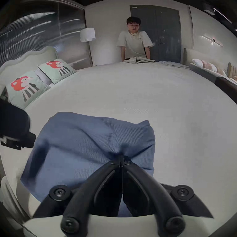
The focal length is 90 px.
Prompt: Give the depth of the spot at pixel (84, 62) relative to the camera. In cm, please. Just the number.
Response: 200.2

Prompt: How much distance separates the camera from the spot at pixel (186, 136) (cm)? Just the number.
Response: 13.5

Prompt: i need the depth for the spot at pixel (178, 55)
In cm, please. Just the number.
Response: 176.6

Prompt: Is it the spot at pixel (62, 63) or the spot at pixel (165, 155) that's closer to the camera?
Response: spot at pixel (165, 155)

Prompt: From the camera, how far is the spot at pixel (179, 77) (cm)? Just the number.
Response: 39.9

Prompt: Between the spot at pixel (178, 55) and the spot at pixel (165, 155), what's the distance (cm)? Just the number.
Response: 308.0

